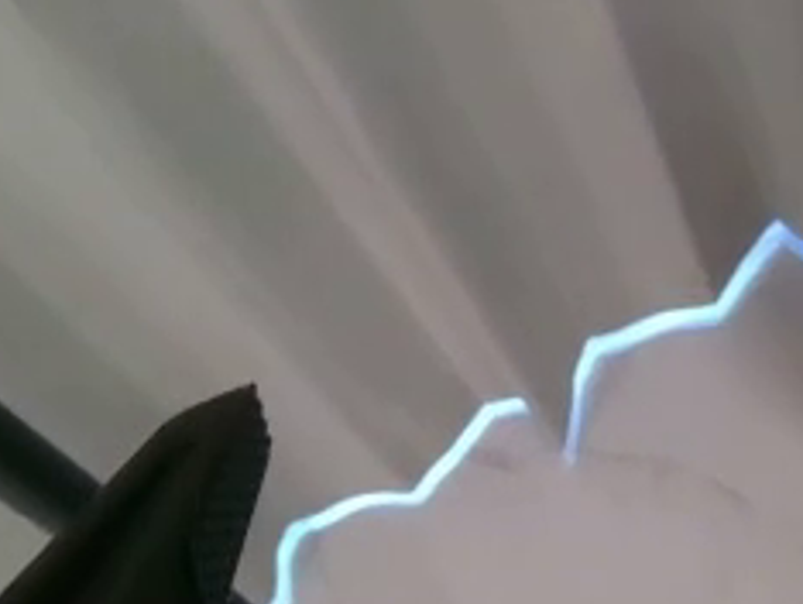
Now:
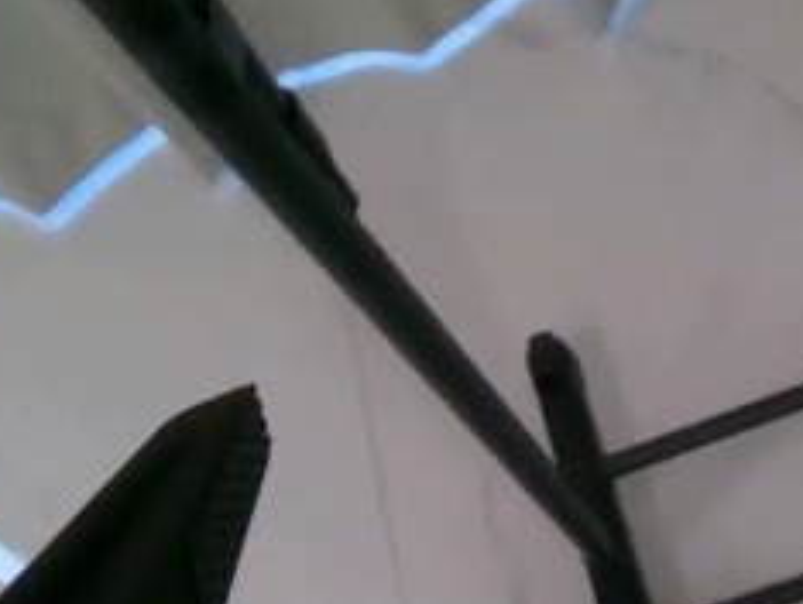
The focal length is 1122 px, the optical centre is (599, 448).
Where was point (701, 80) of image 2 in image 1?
[654, 481]
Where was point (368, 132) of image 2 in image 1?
[377, 575]
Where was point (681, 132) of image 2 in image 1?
[646, 530]
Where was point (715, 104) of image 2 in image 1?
[670, 502]
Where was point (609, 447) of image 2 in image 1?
out of view
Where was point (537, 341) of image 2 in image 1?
out of view
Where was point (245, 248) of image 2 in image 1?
out of view
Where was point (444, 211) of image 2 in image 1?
out of view
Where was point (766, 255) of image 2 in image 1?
out of view
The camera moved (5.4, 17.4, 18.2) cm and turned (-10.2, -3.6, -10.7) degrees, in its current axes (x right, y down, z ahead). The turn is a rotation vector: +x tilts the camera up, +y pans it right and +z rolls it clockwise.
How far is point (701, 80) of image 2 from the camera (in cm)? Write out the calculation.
In image 1: (654, 481)
Lens distortion: small
With the camera's turn undone = (654, 481) rotated by (10.2, 3.6, 10.7) degrees = (737, 297)
Shift in y = 297 - 80 = 217 px
Pixels from centre = 297 - 448 = -151 px
Depth = (focal length × move down - pixels from centre × move ahead) / shift = (1122 × 17.4 - (-151) × 18.2) / 217 = (19522.8 - (-2748.2)) / 217 = 22271 / 217 = 102.6 cm
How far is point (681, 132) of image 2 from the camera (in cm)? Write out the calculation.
In image 1: (646, 530)
Lens distortion: small
With the camera's turn undone = (646, 530) rotated by (10.2, 3.6, 10.7) degrees = (719, 345)
Shift in y = 345 - 132 = 213 px
Pixels from centre = 345 - 448 = -103 px
Depth = (focal length × move down - pixels from centre × move ahead) / shift = (1122 × 17.4 - (-103) × 18.2) / 213 = (19522.8 - (-1874.6)) / 213 = 21397.4 / 213 = 100.5 cm
